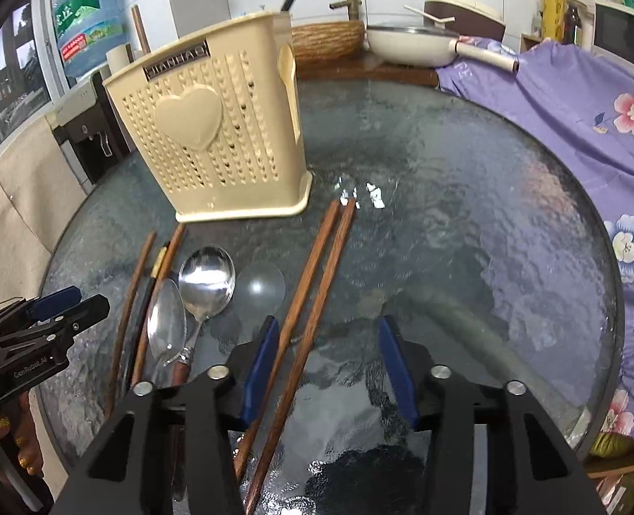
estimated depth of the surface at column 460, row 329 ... 0.14 m
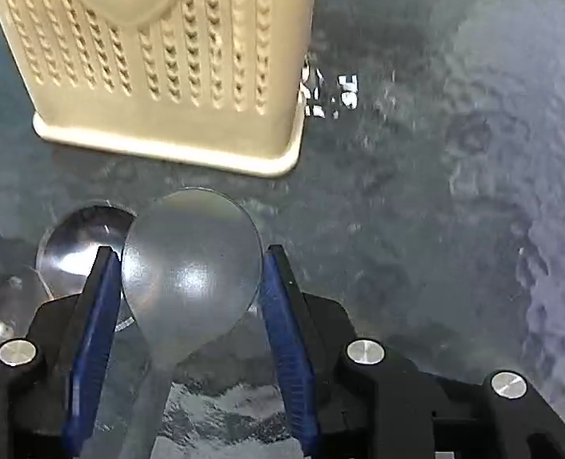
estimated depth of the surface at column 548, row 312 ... 0.19 m
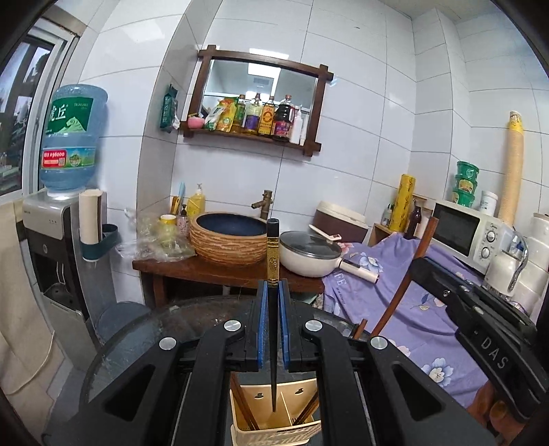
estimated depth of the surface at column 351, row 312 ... 0.77 m
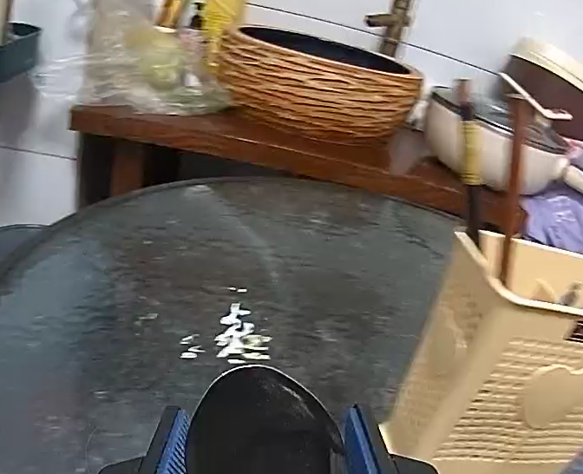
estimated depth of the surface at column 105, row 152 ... 0.93 m
